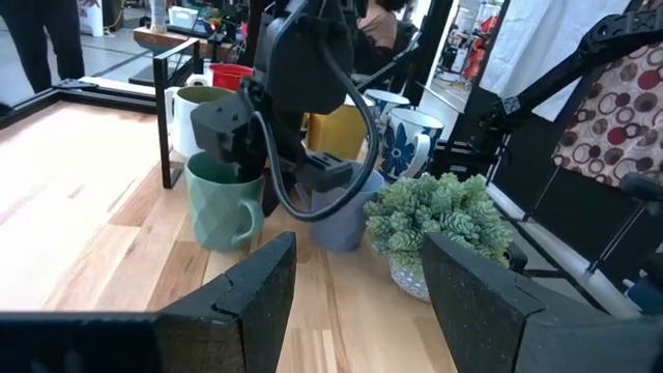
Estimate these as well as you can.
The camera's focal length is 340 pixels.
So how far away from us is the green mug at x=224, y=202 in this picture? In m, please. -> 0.356 metres
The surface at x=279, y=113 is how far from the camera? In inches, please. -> 11.7 inches
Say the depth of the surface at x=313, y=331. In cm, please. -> 33.0 centimetres
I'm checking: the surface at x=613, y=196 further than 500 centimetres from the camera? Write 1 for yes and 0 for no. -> 0
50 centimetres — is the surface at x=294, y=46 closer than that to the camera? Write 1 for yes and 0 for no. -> 1
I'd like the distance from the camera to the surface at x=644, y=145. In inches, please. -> 72.6 inches
